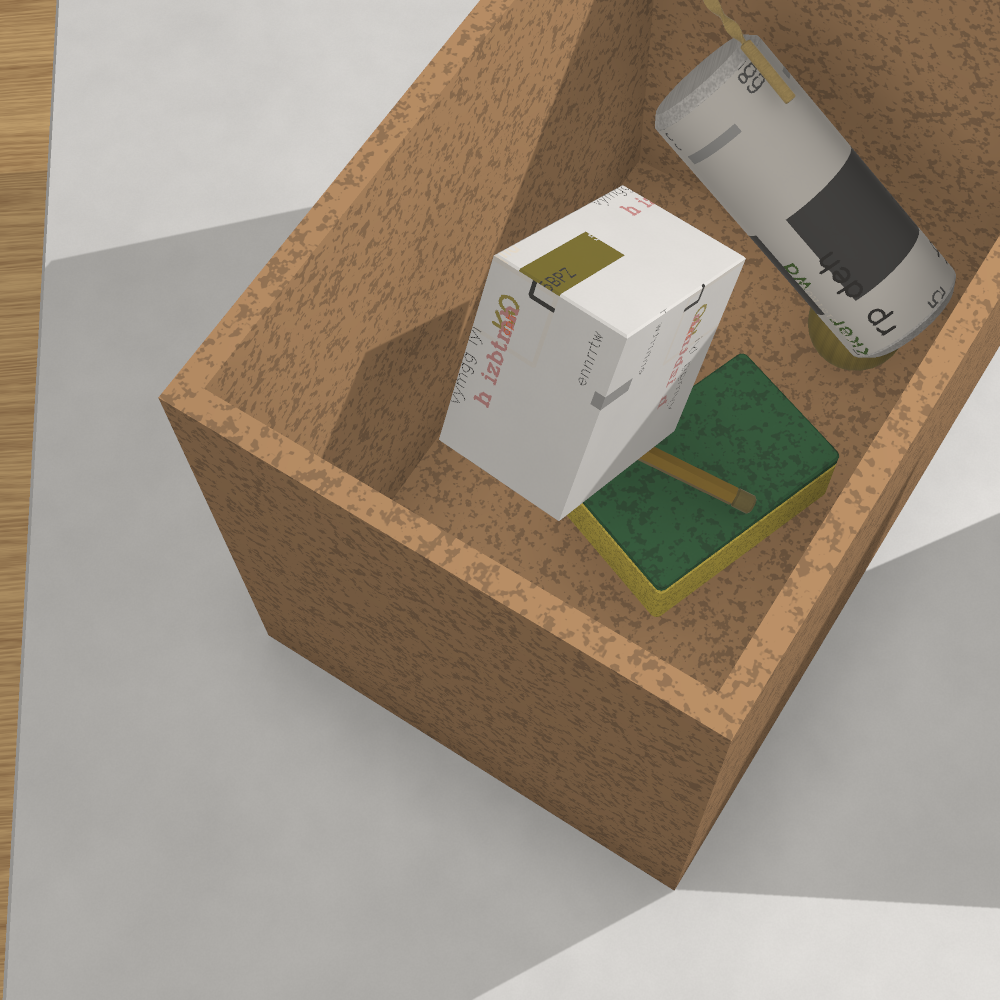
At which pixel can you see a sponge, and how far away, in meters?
(690, 524), 0.677 meters

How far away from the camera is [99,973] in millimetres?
650

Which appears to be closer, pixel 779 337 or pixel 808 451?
pixel 808 451

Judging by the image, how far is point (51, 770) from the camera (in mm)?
684

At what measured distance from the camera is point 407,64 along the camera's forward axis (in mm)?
825

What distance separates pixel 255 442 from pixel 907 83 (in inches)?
12.25

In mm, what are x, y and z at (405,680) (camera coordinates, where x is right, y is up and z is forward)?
(-36, -68, 626)

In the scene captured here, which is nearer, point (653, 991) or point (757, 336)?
point (653, 991)

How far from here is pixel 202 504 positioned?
0.73 metres

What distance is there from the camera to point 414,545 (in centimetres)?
48.3

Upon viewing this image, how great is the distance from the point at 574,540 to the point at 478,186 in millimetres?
169

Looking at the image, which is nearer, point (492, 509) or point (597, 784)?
point (597, 784)

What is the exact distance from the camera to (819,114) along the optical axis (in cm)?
64.9

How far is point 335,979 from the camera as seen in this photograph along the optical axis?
0.65 m

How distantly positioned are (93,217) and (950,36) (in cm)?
40.6

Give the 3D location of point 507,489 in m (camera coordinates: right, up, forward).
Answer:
(0.003, 0.005, 0.727)

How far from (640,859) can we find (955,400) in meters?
0.21

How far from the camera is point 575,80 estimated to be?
65.8 cm
